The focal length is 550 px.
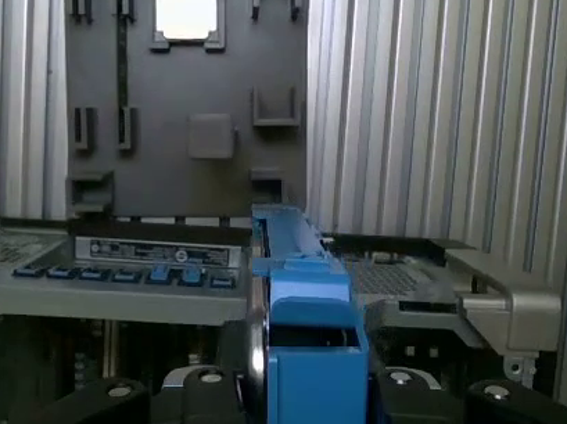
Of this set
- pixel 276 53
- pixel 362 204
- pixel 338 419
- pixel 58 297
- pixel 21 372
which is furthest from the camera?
pixel 362 204

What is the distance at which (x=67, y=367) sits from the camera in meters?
0.462

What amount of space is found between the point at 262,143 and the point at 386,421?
0.380 meters

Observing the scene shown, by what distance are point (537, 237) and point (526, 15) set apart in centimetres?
19.6

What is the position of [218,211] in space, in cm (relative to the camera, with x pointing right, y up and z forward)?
(-5.7, 0.1, 47.5)

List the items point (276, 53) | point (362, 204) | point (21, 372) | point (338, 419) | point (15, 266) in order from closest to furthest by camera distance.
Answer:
point (338, 419) < point (15, 266) < point (21, 372) < point (276, 53) < point (362, 204)

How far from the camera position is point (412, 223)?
19.44 inches

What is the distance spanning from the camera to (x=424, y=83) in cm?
47.7

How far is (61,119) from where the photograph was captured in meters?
0.461

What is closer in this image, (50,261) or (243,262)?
(50,261)

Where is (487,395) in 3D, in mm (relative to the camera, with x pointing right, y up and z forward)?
(40, -36, 113)

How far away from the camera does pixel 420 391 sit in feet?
0.383

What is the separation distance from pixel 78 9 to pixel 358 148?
0.263 m

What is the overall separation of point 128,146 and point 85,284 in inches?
6.10

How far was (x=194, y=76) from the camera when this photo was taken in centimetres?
45.5

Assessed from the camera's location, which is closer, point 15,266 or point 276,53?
point 15,266

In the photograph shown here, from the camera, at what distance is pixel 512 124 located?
489mm

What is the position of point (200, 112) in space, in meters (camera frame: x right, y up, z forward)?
(-0.071, 0.084, 0.460)

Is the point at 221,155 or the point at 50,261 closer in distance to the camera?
the point at 221,155

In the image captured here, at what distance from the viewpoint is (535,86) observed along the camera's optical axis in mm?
486

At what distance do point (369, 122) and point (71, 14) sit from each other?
0.879 ft

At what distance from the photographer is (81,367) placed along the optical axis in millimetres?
469

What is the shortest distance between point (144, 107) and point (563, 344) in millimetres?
439
